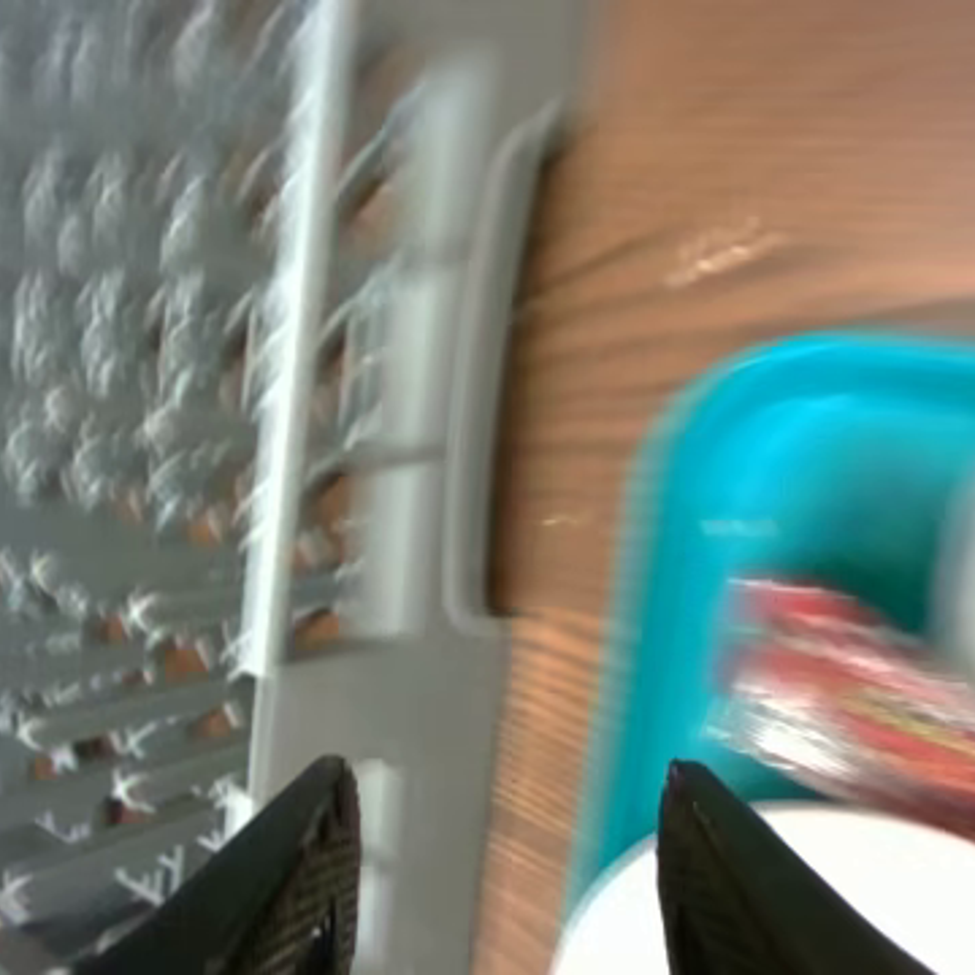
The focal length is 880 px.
Query: Describe the move, relative to the hand, that would put the fingertips at the grey dish rack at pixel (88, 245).
Result: Left by 19.0 centimetres, then up by 0.5 centimetres, then forward by 33.1 centimetres.
